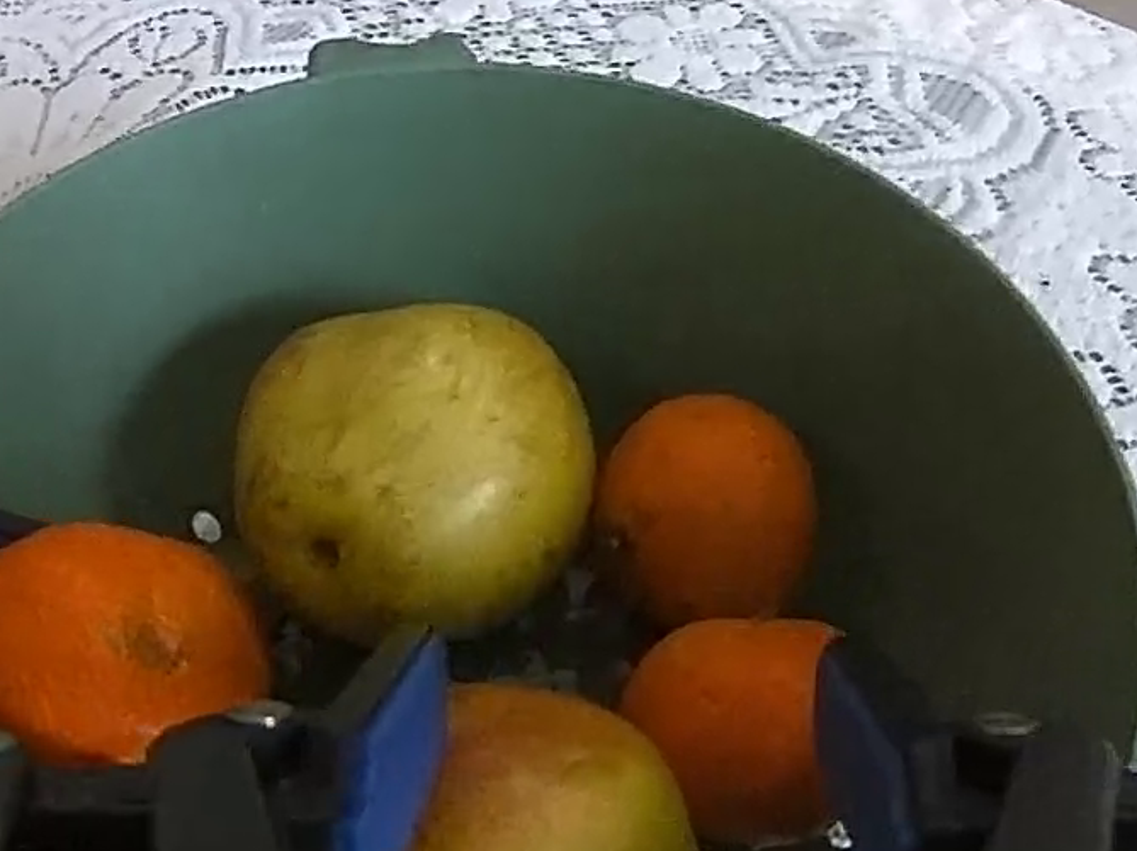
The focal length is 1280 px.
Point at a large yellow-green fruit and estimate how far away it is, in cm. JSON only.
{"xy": [412, 447], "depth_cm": 20.1}
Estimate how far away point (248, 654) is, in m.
0.167
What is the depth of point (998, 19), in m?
0.423
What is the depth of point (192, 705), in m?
0.152
